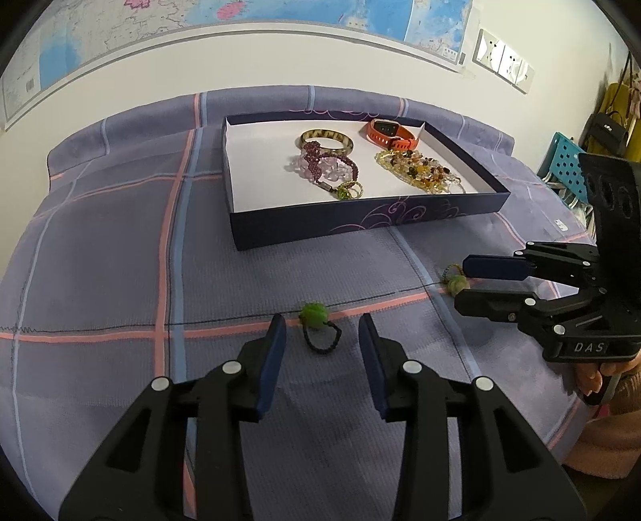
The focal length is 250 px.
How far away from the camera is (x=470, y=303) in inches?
5.19

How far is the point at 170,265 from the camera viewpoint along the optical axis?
13.9 cm

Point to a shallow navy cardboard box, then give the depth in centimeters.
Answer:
(361, 225), 18.0 centimeters

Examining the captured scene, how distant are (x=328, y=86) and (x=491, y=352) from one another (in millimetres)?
411

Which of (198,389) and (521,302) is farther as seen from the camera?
(521,302)

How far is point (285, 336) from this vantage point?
0.364 ft

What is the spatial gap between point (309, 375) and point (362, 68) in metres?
0.430

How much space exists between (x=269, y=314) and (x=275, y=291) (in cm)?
1.6

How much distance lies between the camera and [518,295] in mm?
109

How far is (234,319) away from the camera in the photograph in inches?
4.97

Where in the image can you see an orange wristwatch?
(391, 134)

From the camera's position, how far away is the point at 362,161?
0.254 meters

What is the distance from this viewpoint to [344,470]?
0.083 meters

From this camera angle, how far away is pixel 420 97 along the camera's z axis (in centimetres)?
37.5

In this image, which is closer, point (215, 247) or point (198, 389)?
point (198, 389)

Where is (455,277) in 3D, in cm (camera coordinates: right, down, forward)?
(9.7, 1.3, 16.0)

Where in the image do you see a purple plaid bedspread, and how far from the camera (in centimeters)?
(120, 249), 13.7 centimeters

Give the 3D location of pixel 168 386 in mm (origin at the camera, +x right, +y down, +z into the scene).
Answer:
(-50, 42, 61)

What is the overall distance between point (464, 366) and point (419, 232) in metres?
0.114

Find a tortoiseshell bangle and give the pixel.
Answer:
[327,140]

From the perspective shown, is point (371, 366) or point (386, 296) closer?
point (371, 366)
